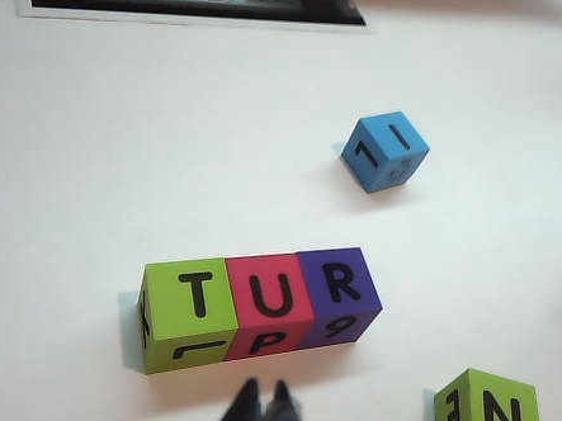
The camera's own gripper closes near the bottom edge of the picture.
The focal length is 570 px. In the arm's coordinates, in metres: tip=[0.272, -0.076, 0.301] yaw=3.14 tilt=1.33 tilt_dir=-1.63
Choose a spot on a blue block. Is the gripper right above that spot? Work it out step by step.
Blue block: pixel (383, 152)
Where the gripper would land: below the image
Error right in the image ≈ 0.120 m
Error up in the image ≈ 0.334 m
Image right, in the arm's axes = (cos(yaw), sin(yaw)) = (cos(3.14), sin(3.14)) = (-1.000, 0.002)
Image up, in the arm's axes = (-sin(yaw), cos(yaw)) = (-0.002, -1.000)
Move = error right · image right + error up · image up = 0.120 · (-1.000, 0.002) + 0.334 · (-0.002, -1.000) = (-0.121, -0.334) m
New position = tip + move = (0.272, -0.076) + (-0.121, -0.334) = (0.151, -0.410) m
Length of the move = √((-0.121)² + (-0.334)²) = 0.355 m
Lined up (within 0.02 m)? 0.355 ≥ 0.02, so no
